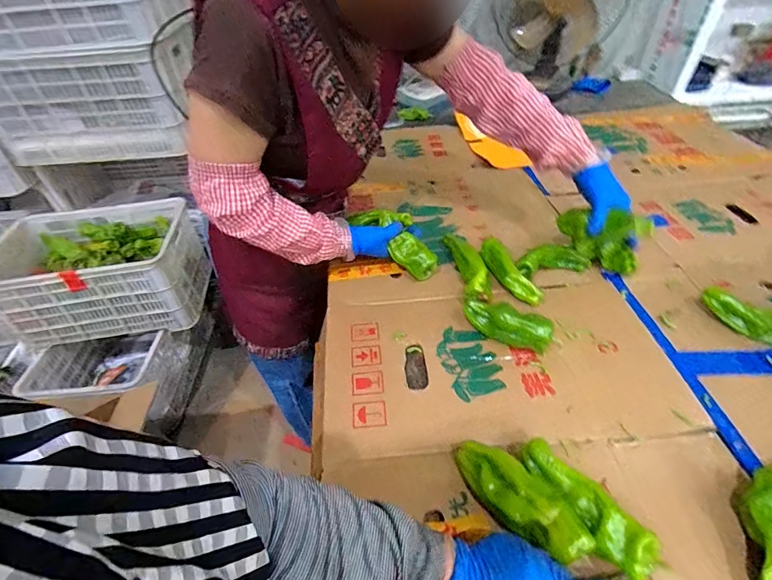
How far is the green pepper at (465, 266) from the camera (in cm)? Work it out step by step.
Opposite edges: (457, 235), (484, 301)
Actual size: about 13.7 cm
Size in pixels = sqrt((484 - 457)^2 + (301 - 235)^2) = 71 px
Focal length: about 390 px
Depth = focal length * actual size / size in pixels = 390 * 13.7 / 71 = 75.3 cm
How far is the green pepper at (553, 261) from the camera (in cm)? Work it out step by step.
Opposite edges: (517, 268), (589, 259)
Actual size: about 14.0 cm
Size in pixels = sqrt((589 - 517)^2 + (268 - 259)^2) = 73 px
Depth = focal length * actual size / size in pixels = 390 * 14.0 / 73 = 74.8 cm
